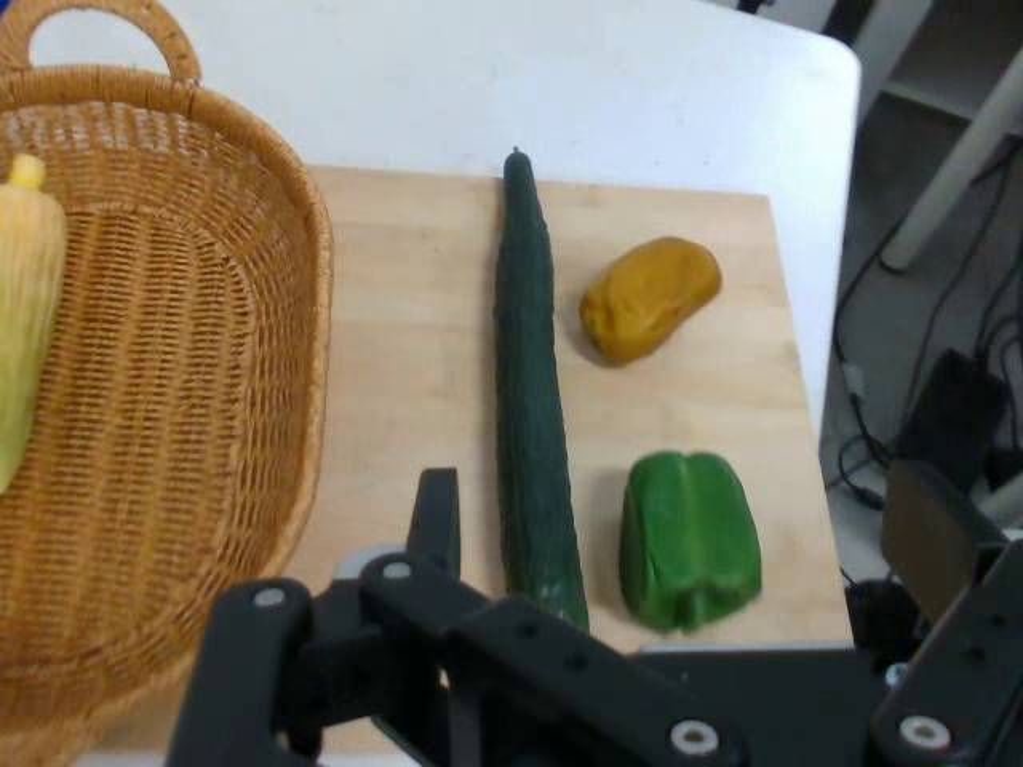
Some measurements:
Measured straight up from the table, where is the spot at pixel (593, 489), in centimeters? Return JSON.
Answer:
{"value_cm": 0.0}
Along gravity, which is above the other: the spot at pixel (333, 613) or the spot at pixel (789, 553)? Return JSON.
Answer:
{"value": "spot at pixel (333, 613)"}
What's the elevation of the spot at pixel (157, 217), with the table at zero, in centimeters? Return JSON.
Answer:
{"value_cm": 1.6}
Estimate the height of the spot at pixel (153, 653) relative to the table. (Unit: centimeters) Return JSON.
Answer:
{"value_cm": 1.7}
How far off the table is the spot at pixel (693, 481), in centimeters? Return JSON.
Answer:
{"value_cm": 6.2}
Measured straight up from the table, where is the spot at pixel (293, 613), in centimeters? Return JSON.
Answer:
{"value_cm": 36.7}
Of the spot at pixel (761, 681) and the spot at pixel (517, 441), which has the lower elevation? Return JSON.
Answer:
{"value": "spot at pixel (517, 441)"}
